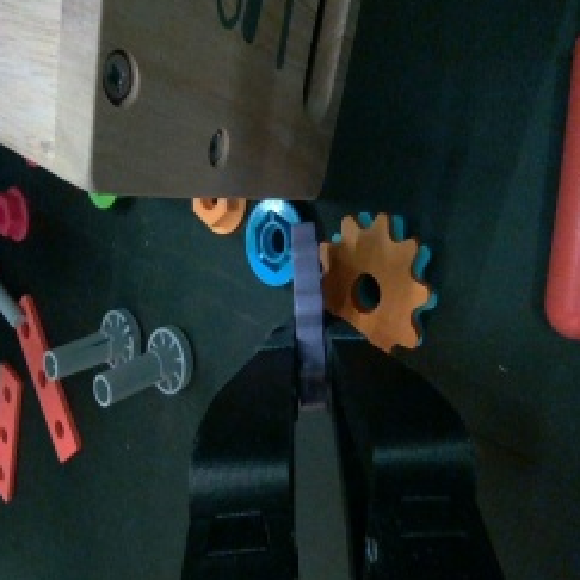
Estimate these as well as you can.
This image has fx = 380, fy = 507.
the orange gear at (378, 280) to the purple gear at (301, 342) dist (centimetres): 5.4
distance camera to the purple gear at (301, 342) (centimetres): 12.0
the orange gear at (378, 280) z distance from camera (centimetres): 15.9
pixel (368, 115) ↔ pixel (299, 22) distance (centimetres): 5.3
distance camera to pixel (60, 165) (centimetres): 8.0
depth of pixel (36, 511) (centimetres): 34.7
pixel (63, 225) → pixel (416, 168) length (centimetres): 25.6
